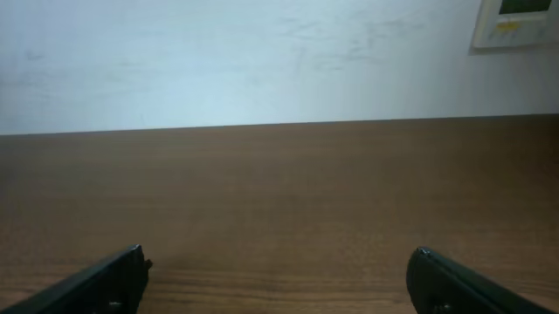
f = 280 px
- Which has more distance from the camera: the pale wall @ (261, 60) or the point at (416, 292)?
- the pale wall @ (261, 60)
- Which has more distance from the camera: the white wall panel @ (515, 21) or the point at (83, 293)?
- the white wall panel @ (515, 21)
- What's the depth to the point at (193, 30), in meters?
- about 0.546 m
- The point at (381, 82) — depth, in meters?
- about 0.574 m
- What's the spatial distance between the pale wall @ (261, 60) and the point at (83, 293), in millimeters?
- about 549 mm
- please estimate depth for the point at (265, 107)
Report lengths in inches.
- about 24.1 in
